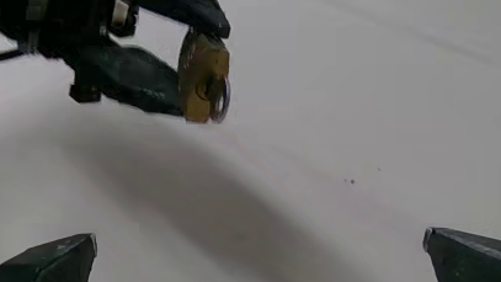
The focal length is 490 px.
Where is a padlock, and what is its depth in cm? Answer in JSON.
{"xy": [202, 74], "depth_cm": 15.5}
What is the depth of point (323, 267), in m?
0.226
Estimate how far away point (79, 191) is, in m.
0.287
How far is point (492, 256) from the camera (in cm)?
7.9
